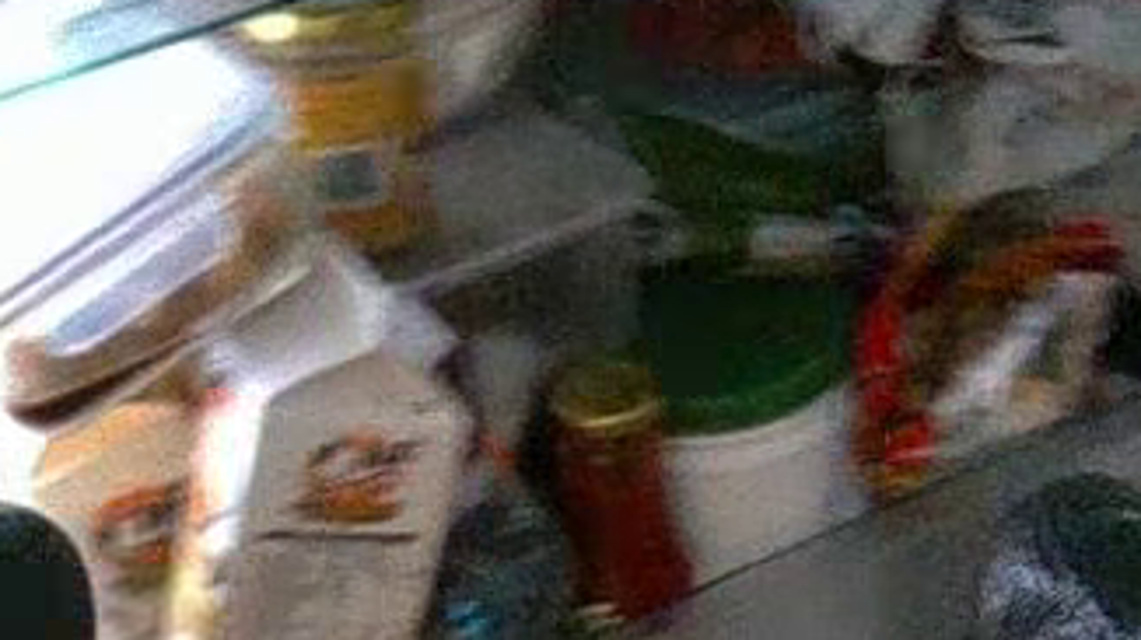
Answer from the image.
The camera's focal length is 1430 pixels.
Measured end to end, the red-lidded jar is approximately 10cm.
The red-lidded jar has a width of 4cm.
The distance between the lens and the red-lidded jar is 49cm.
